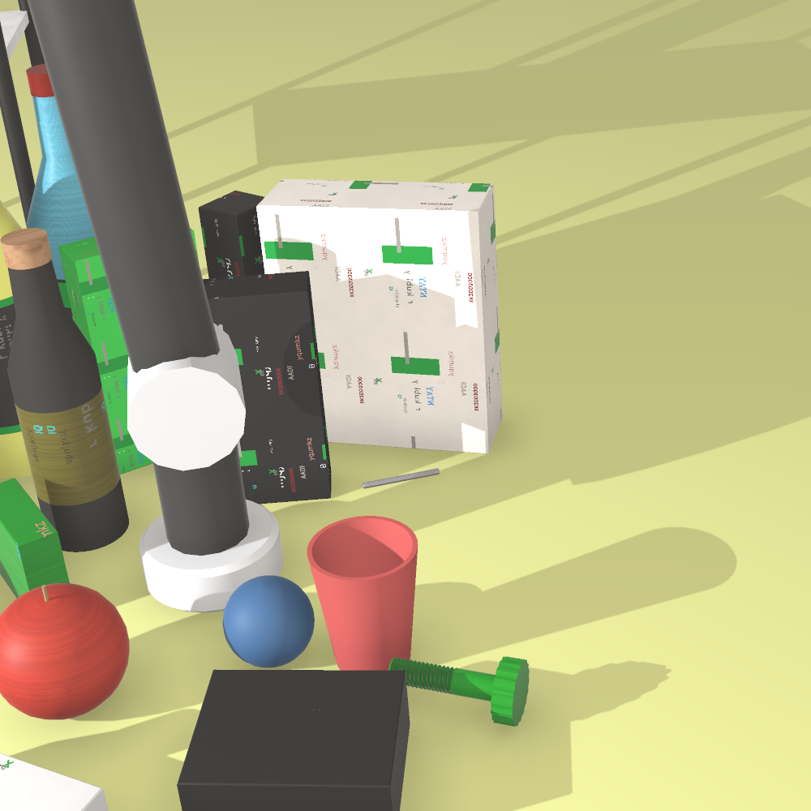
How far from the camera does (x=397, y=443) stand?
1059 mm

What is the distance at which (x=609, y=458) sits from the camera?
102.6cm

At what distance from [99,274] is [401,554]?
32.8 cm

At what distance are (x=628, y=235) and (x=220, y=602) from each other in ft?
2.31

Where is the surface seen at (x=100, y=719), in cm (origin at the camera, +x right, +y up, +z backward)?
(-18.4, -18.9, -80.7)

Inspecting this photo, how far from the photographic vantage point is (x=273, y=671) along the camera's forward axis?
0.77 m

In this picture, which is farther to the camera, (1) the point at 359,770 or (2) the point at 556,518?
(2) the point at 556,518

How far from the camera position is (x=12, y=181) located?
169.8 centimetres

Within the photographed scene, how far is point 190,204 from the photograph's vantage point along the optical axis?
1.58 meters

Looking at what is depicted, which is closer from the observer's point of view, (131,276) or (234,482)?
(131,276)

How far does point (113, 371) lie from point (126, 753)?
1.091 feet

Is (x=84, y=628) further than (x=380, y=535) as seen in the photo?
No

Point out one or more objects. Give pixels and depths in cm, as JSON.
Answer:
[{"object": "cup", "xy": [367, 602], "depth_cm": 78.1}]

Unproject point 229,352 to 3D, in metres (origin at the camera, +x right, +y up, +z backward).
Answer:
(-0.114, 0.034, -0.864)

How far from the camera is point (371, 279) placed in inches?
39.08

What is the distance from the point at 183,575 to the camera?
0.88 metres

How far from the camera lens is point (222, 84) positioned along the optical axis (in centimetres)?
202.6

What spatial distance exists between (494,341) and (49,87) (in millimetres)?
378
